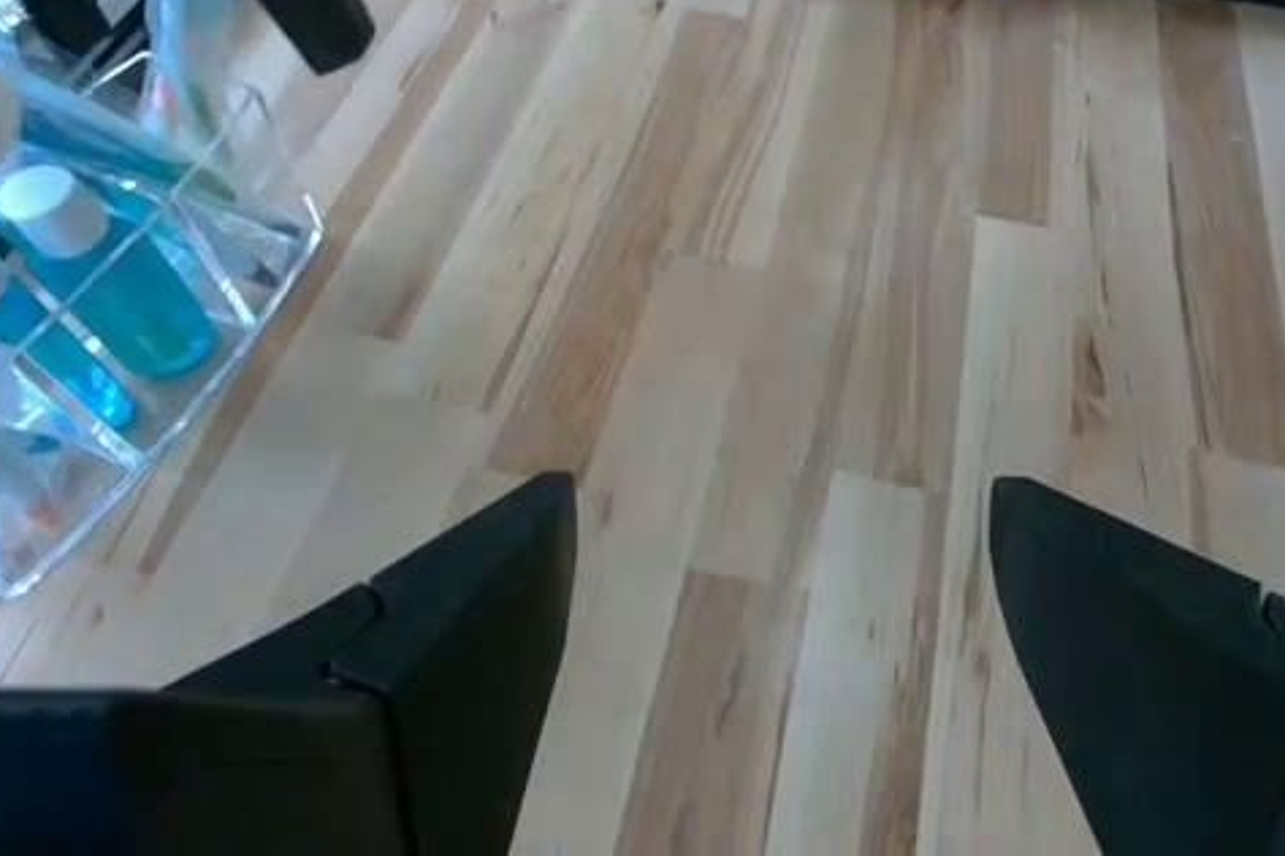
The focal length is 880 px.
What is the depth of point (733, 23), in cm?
47.1
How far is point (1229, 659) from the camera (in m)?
0.06
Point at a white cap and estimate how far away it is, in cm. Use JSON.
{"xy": [58, 215], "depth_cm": 25.7}
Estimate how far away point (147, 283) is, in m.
0.29
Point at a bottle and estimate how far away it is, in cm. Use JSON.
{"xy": [142, 312], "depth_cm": 29.5}
